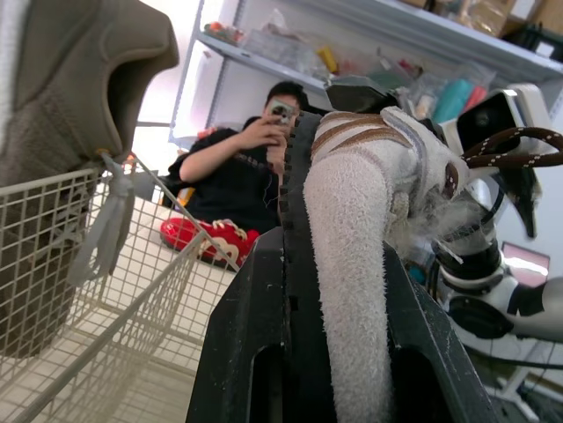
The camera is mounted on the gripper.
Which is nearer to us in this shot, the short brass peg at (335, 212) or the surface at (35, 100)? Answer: not found
Need depth of the surface at (322, 318) from the camera. A rough figure will do. Answer: 62 mm
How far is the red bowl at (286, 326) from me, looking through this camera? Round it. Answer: not in view
Give the pixel coordinates of a shoe. Answer: (352, 229)
